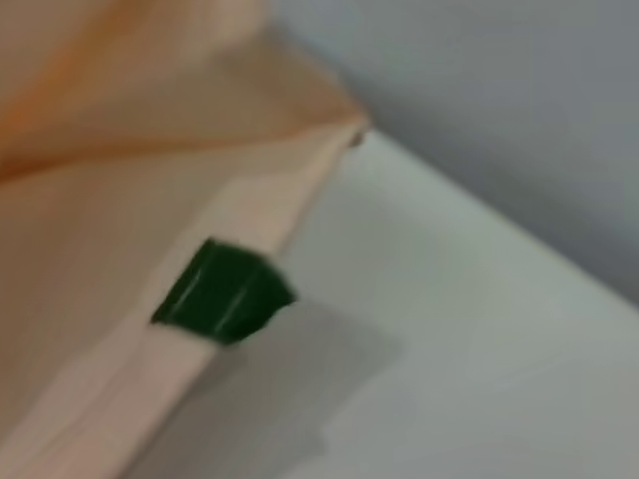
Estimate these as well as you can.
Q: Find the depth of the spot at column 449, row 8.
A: ~19.8 inches.
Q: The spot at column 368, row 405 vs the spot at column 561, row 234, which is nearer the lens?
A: The spot at column 368, row 405.
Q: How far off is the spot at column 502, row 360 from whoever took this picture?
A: ~16.7 inches.
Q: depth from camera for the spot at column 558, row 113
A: ~18.4 inches.
